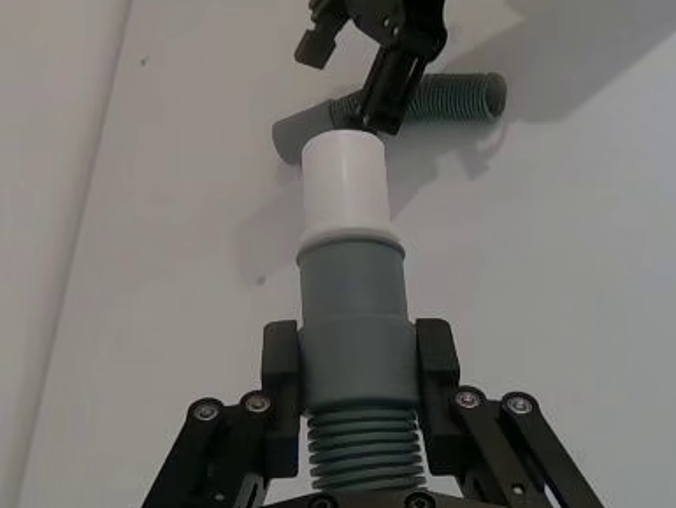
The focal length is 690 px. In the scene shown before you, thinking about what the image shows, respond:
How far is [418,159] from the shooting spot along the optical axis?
364 millimetres

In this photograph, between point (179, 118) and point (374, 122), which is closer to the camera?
point (374, 122)

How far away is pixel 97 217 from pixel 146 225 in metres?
0.052

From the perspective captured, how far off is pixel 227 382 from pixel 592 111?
0.733ft

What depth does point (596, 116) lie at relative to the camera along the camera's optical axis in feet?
1.080

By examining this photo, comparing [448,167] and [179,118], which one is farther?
[179,118]

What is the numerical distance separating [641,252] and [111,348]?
11.30 inches

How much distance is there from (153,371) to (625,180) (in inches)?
10.15

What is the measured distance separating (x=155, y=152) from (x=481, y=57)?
9.18 inches

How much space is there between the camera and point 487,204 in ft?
1.089

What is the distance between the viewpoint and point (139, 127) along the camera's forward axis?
1.660ft

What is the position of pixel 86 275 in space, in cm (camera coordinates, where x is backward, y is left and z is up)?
(-44.5, 16.2, -1.4)

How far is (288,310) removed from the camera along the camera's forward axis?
1.190 ft

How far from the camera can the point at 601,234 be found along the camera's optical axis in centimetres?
30.0

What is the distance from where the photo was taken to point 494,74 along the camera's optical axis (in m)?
0.358

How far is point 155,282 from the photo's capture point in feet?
1.362

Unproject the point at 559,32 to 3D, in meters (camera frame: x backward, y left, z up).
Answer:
(-0.364, -0.116, 0.116)

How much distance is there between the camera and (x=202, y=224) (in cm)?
42.5

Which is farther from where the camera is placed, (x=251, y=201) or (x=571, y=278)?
(x=251, y=201)

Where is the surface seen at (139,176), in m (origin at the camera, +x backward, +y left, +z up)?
(-0.478, 0.137, 0.053)

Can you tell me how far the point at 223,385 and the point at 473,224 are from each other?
149mm
